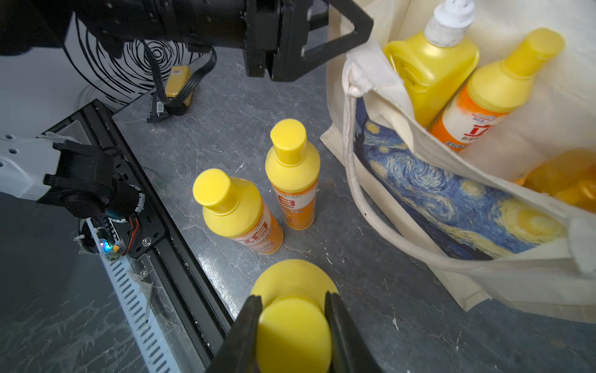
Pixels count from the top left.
**Question:** Estimate depth: point (x=225, y=201). Reply in plain English.
**Answer:** 15.4 centimetres.

**Question:** Compare the depth of point (x=191, y=32) and point (x=181, y=247). Which is farther? Reply in plain English.
**Answer:** Farther: point (x=181, y=247)

**Question:** Taking point (x=44, y=334) as the closer one, how much farther is point (x=92, y=55)? Reply in plain English.
**Answer:** Looks like 13.0 centimetres.

**Question:** Distance of point (x=462, y=112) from the lens? Reply in plain English.
**Answer:** 23.6 centimetres from the camera.

**Question:** Looking at this photo, what's the depth of point (x=138, y=126)? Reply in plain English.
**Answer:** Roughly 48.9 centimetres.

**Question:** Could you work out the distance between point (x=92, y=55) and point (x=191, y=32)? Reply in plain English.
**Answer:** Close to 52.4 centimetres.

